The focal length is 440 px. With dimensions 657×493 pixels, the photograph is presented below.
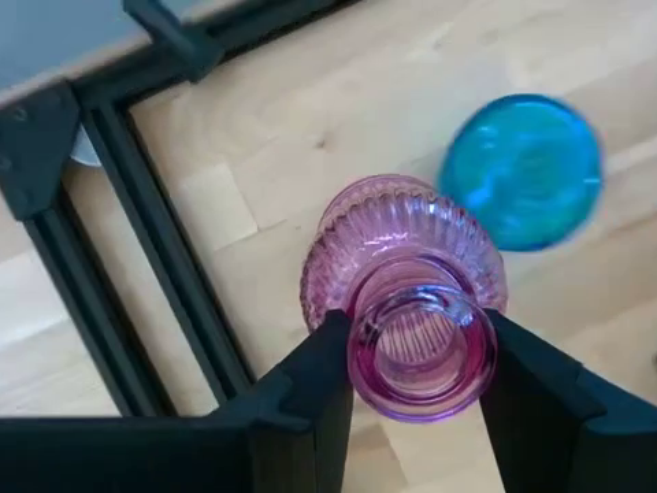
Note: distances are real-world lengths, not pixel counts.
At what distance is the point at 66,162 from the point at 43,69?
0.062 metres

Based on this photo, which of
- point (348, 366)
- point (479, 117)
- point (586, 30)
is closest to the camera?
point (348, 366)

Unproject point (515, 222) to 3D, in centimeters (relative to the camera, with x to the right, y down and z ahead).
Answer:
(8.0, -1.0, 18.2)

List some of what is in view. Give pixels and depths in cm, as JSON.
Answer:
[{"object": "ribbed pink vase", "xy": [403, 275], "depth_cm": 9.8}, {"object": "teal vase", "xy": [526, 171], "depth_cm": 17.5}]

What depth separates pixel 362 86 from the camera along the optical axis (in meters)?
0.266

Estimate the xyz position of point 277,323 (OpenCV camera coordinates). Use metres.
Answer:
(-0.031, 0.048, 0.276)

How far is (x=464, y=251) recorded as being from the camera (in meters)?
0.109

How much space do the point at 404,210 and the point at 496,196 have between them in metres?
0.087

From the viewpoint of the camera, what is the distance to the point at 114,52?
0.850 feet

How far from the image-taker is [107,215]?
278mm

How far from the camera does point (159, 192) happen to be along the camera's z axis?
0.883 ft

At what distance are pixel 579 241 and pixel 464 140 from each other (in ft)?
0.421

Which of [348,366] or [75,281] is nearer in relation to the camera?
[348,366]

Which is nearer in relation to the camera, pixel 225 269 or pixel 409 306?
pixel 409 306

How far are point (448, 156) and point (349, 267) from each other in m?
0.109

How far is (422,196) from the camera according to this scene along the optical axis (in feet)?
0.375

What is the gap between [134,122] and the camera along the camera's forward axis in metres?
0.276

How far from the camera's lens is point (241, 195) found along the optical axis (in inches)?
10.79
